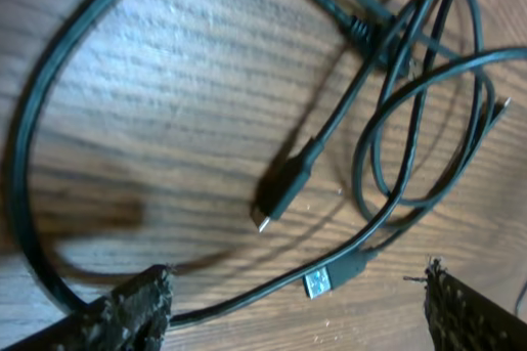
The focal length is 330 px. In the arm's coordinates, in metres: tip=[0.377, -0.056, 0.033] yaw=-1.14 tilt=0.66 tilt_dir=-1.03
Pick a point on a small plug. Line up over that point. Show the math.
Small plug: pixel (275, 198)
Going straight down, the gripper lands at: (229, 220)
Error right in the picture ≈ 0.016 m
Error up in the picture ≈ 0.008 m
Picture right, in the arm's axes = (cos(yaw), sin(yaw)) = (cos(-1.14), sin(-1.14)) = (0.418, -0.909)
Picture up, in the arm's axes = (-sin(yaw), cos(yaw)) = (0.909, 0.418)
Move = error right * picture right + error up * picture up = 0.016 * (0.418, -0.909) + 0.008 * (0.909, 0.418) = (0.014, -0.011) m
New position = tip + move = (0.377, -0.056) + (0.014, -0.011) = (0.391, -0.067) m
Length of the move = sqrt(0.014^2 + (-0.011)^2) = 0.018 m
Already lined up (within 0.02 m)? 0.018 < 0.02, so yes
